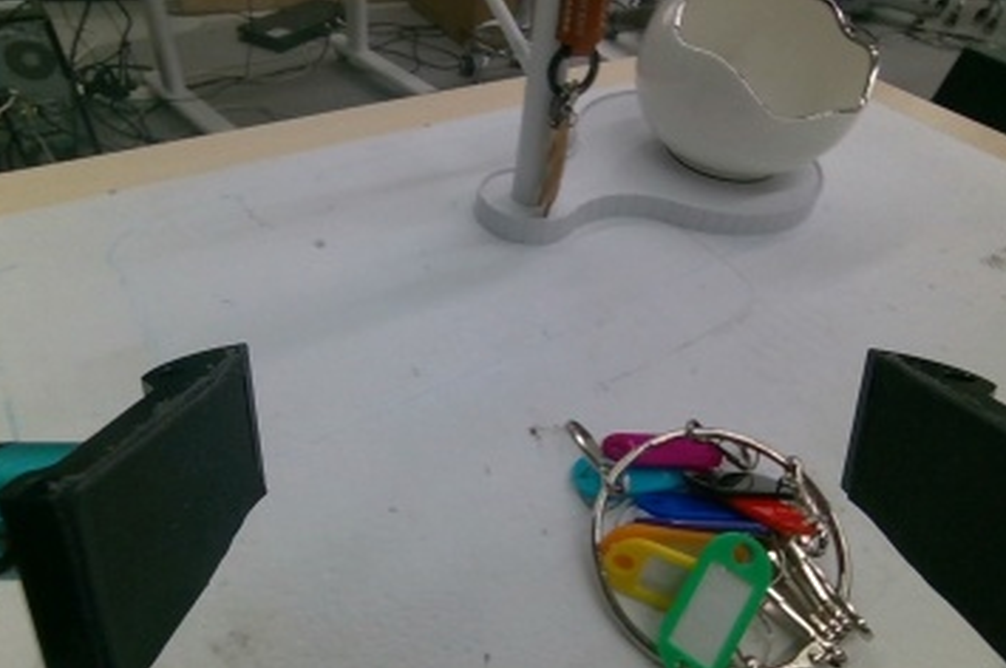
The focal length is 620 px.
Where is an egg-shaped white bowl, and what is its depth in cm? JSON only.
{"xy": [755, 63], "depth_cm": 40.7}
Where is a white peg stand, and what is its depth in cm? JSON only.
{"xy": [624, 179], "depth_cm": 37.2}
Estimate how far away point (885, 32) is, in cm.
269.7
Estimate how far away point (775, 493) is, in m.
0.219
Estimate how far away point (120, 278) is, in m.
0.291
